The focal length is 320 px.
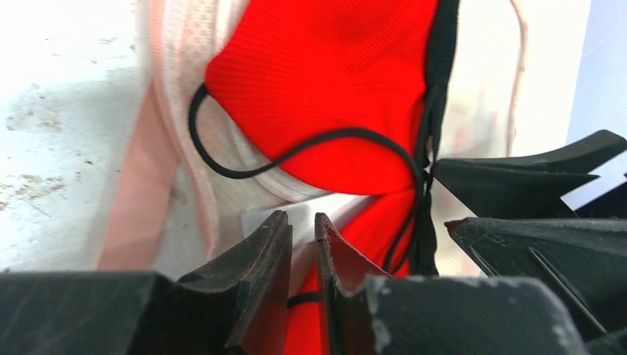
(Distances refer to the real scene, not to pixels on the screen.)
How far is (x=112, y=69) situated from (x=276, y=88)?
0.060m

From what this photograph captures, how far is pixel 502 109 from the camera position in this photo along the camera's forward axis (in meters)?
0.326

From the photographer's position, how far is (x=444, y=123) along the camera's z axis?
259 mm

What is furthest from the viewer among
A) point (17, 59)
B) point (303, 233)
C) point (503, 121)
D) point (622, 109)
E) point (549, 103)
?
point (622, 109)

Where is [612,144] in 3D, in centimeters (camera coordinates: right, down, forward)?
(19.5, -2.4, 20.5)

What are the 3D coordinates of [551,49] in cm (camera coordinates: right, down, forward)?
(28.9, -16.0, 38.1)

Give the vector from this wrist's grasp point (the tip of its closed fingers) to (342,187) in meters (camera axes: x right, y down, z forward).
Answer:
(0.021, -0.014, 0.011)

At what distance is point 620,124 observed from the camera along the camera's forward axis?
19.03 inches

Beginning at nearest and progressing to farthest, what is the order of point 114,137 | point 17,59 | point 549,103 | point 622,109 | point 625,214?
1. point 17,59
2. point 114,137
3. point 625,214
4. point 549,103
5. point 622,109

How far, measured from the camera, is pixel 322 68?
0.477ft

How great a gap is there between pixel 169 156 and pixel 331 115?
7.3cm

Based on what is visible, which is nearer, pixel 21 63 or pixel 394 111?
pixel 21 63

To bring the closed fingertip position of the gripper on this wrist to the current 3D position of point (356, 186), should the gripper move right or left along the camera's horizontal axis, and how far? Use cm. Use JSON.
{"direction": "right", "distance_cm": 2.8}

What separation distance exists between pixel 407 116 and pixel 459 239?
0.072m

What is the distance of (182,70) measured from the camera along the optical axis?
12.2cm

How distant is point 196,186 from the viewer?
136 millimetres

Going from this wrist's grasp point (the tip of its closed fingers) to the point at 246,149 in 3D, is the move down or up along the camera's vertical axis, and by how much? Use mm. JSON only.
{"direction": "up", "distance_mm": 31}

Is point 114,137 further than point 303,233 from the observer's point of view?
No

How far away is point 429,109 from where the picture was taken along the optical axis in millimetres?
185

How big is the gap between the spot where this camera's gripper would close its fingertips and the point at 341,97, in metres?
0.061

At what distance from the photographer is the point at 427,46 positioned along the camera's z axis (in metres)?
0.174

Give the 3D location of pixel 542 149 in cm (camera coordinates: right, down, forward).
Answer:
(31.5, -4.4, 43.2)

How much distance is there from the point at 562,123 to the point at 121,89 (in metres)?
0.568

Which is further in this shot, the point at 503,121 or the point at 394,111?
the point at 503,121

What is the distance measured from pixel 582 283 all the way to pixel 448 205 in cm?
12.9

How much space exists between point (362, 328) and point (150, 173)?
4.63 inches

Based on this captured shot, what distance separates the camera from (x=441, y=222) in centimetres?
27.8
